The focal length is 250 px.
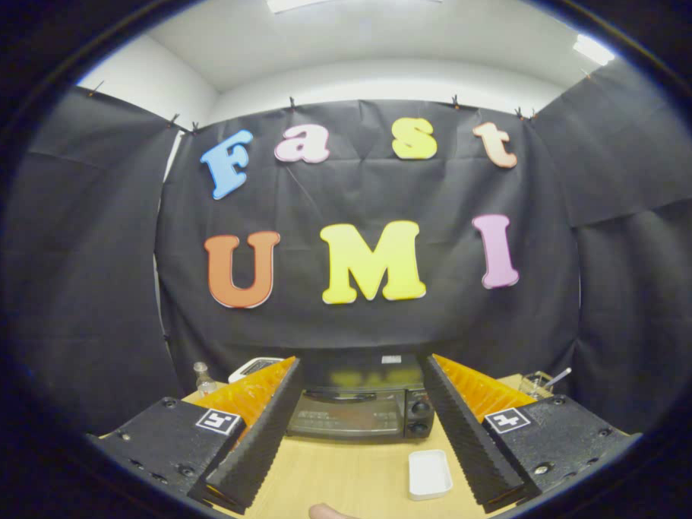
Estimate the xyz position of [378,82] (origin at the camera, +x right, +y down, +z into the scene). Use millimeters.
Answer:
(147, -1115, 976)

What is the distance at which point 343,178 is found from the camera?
0.879 metres

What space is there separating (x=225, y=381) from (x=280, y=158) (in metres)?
1.060

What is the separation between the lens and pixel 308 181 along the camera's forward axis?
2.906ft

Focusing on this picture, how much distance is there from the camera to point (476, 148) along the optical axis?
833 mm

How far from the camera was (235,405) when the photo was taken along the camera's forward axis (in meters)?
0.080

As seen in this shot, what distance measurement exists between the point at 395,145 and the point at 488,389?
1.009m

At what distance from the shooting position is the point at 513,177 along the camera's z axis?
781 mm

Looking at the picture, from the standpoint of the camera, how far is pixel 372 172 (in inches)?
34.45

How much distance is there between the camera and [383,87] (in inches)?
37.99

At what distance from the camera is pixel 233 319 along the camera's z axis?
81.0 centimetres

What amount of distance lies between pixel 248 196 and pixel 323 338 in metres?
0.677

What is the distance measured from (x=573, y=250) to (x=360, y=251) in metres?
0.927

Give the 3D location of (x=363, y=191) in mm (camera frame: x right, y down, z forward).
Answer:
(61, -289, 869)

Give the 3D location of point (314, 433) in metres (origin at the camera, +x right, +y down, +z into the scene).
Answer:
(-0.086, 0.458, 0.419)

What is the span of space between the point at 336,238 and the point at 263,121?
77.2 centimetres

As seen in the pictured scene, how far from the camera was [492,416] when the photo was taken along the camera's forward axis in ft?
0.187

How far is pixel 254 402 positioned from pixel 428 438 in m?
0.547

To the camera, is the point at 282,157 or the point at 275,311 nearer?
the point at 275,311

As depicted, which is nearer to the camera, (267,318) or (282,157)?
(267,318)
